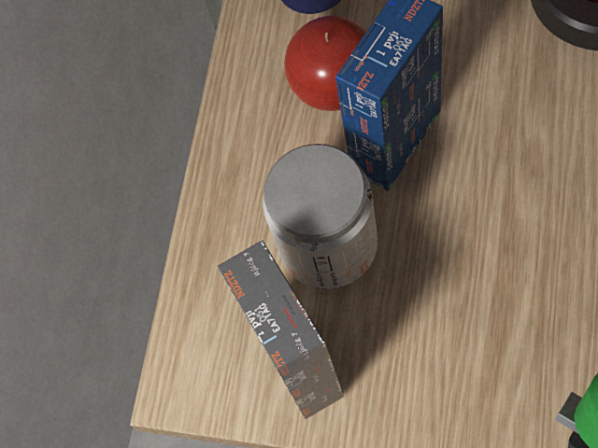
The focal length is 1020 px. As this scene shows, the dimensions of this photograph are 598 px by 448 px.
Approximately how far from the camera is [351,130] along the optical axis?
80.9 cm

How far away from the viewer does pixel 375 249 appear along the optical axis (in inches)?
33.30

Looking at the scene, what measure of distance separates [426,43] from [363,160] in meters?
0.127

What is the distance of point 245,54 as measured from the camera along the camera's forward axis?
0.949 m

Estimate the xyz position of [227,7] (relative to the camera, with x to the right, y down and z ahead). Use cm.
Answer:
(-6.8, -20.5, 97.0)

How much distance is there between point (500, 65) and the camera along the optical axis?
0.914 meters

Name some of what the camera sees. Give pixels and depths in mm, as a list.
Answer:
- box (392, 88): 744 mm
- jar (321, 216): 753 mm

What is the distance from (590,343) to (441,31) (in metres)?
0.272

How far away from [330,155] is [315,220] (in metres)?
0.054

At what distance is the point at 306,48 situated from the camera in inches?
33.82

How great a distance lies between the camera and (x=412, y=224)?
0.867 meters

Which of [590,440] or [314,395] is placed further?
[314,395]

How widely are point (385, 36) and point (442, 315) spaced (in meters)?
0.235

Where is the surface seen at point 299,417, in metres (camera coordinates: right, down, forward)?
(0.000, 0.155, 0.817)

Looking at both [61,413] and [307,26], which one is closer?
[307,26]

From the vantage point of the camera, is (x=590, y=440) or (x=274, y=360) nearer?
(x=590, y=440)

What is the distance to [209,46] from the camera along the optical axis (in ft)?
5.947

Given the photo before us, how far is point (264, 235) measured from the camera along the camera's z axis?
0.879 metres
